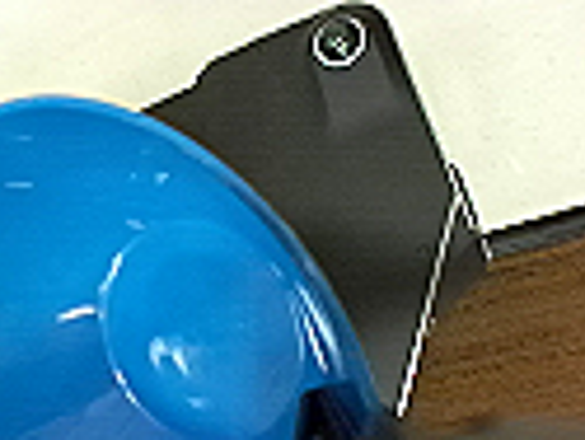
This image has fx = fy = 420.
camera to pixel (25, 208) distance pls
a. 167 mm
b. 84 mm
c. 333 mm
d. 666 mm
a
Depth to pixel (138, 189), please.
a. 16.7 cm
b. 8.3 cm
a
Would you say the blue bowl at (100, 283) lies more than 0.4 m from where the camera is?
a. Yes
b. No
b
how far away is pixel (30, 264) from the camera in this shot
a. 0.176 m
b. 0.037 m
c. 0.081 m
a
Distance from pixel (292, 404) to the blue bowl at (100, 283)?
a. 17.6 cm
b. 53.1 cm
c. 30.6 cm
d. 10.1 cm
d
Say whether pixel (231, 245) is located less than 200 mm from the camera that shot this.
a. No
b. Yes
b
